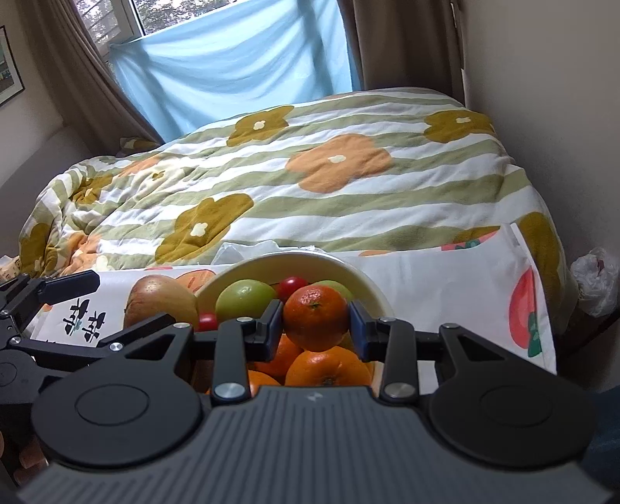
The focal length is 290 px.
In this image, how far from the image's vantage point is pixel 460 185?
58.5 cm

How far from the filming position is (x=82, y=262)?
80.0 cm

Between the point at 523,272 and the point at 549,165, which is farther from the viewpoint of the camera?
the point at 549,165

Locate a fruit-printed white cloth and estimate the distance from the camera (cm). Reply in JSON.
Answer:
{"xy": [445, 287], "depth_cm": 24.6}

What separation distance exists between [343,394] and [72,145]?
1.955 m

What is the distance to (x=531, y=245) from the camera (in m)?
0.413

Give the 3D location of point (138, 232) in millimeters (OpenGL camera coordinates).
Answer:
(-573, 17, -826)

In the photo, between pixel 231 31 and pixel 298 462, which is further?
pixel 231 31

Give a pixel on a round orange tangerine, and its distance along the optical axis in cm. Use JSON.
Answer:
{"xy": [314, 316], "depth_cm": 12.6}

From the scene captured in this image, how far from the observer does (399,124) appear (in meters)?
0.849

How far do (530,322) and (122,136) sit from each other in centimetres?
204.6

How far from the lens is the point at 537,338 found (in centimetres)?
15.5

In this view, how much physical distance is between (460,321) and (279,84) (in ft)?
4.835

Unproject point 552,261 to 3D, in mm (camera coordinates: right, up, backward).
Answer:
(438, -42, -393)

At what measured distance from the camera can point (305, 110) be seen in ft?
3.436

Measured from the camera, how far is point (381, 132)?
836mm

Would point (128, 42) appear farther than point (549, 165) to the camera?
Yes

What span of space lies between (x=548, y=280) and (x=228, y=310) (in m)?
0.514

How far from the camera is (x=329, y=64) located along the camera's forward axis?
1.289 m
